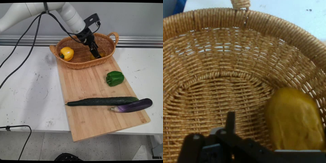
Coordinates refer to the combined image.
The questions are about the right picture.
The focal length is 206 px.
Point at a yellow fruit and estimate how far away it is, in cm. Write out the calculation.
Pixel: (294, 123)
Endpoints: (269, 133), (319, 115)
Span in pixels = sqrt((319 - 269)^2 + (133 - 115)^2) = 53 px
Real span ≈ 4.9 cm
Distance from the camera = focal length * real span / span in pixels = 206 * 4.9 / 53 = 19.0 cm
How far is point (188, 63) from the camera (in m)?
0.249
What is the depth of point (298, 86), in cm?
23.3
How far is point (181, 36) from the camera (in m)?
0.224
